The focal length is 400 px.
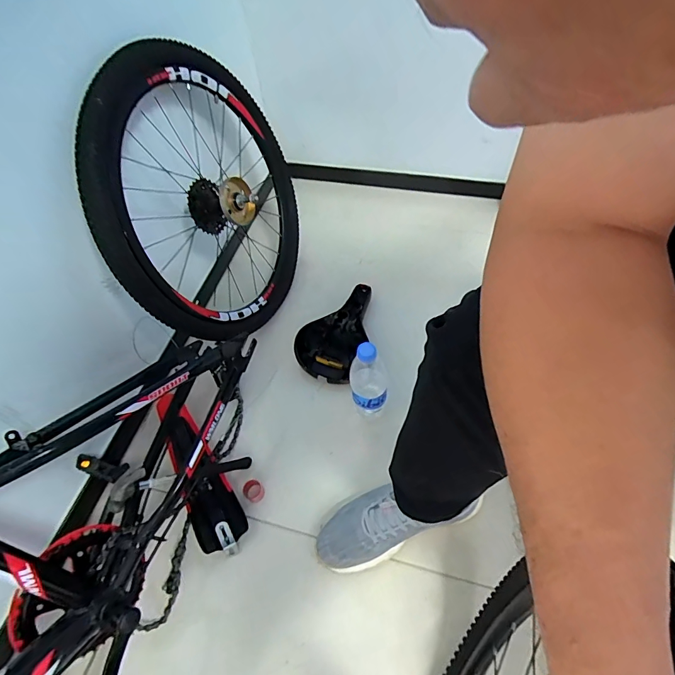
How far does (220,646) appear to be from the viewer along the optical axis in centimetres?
59.5

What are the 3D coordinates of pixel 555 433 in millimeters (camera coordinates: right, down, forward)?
(98, 43, 180)

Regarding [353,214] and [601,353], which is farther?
[353,214]

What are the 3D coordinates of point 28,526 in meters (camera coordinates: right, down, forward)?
(-0.473, 0.288, 0.611)

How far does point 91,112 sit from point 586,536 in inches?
25.96

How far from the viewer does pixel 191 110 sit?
71.6 cm

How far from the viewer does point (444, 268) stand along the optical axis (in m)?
1.098

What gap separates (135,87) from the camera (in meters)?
0.575

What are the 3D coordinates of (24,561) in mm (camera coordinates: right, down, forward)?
(-351, 252, 450)

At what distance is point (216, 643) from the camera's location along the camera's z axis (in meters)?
0.598

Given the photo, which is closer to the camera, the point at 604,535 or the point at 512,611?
the point at 604,535

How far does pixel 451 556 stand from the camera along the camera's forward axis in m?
0.629

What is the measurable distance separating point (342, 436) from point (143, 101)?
2.129ft

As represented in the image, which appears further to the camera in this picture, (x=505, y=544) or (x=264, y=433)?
(x=264, y=433)

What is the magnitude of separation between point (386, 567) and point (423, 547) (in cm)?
6.7

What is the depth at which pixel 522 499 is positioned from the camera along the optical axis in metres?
0.190

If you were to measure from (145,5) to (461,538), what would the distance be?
87.7 cm

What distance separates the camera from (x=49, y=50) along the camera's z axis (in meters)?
0.468

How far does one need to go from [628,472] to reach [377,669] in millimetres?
576

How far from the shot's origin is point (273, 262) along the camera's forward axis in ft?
3.113

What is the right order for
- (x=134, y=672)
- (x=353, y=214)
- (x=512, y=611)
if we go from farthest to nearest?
(x=353, y=214), (x=134, y=672), (x=512, y=611)

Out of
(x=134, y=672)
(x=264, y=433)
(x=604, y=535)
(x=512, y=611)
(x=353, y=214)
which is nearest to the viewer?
(x=604, y=535)

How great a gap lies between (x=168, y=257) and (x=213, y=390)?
280 millimetres
